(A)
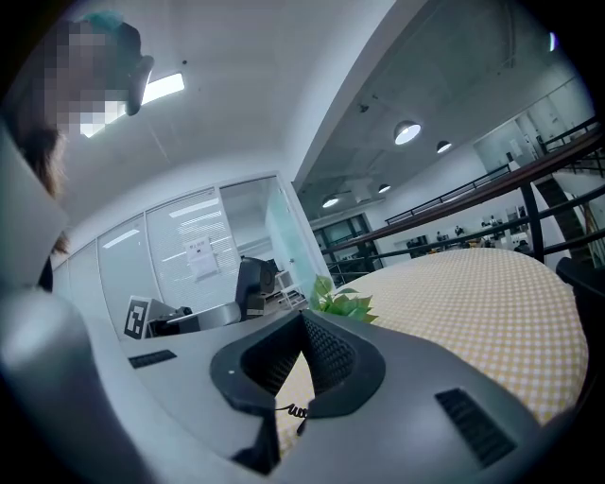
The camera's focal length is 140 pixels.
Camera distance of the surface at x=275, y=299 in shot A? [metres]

3.99 m.

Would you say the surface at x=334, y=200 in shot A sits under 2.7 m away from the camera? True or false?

False.

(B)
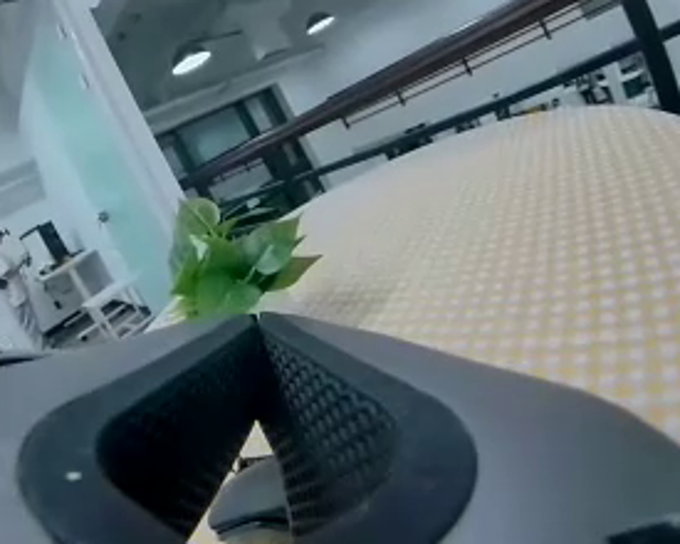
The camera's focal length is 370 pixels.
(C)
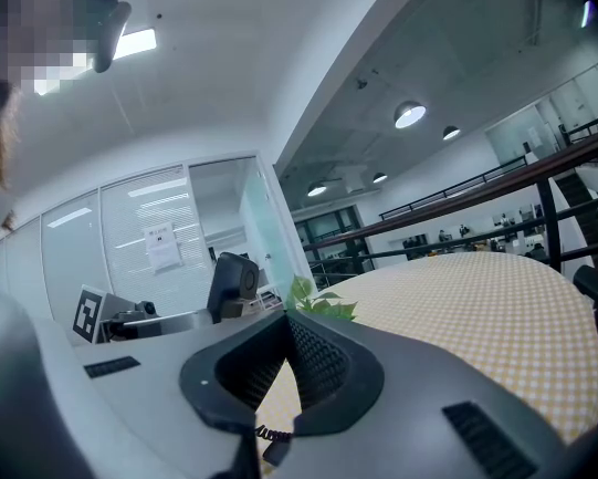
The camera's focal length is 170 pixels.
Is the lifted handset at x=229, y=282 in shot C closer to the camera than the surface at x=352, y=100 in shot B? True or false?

True.

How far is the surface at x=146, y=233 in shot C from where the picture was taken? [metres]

1.33 m.

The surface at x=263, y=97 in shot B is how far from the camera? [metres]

5.22 m.

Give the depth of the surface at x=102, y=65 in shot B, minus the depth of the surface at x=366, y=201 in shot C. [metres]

-4.64 m.

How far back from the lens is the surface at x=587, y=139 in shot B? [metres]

0.53 m.

